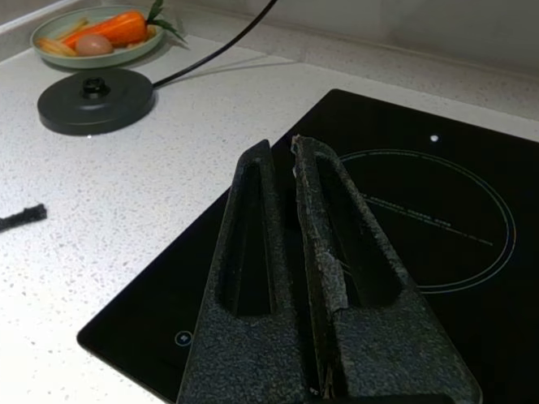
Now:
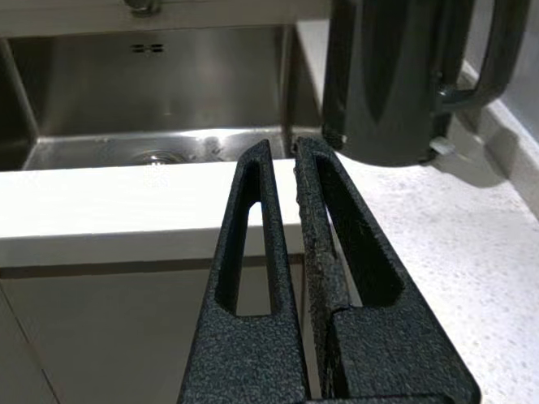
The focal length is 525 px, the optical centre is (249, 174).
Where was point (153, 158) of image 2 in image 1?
out of view
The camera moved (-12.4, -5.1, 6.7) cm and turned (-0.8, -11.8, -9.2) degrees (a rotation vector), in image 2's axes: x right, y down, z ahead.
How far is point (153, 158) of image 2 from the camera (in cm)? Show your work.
Match in image 1: out of view, so can't triangulate
Depth ~ 90.7 cm
